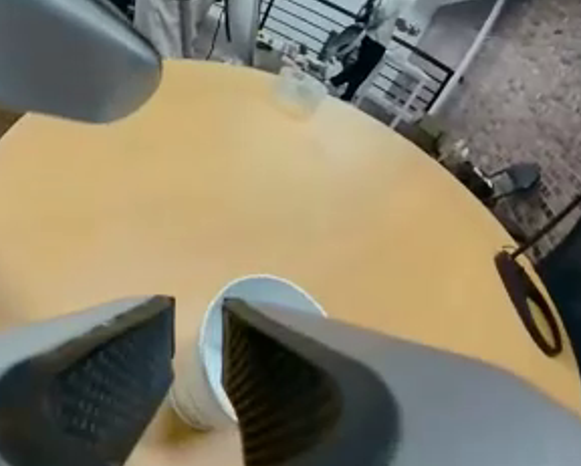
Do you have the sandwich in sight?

No.

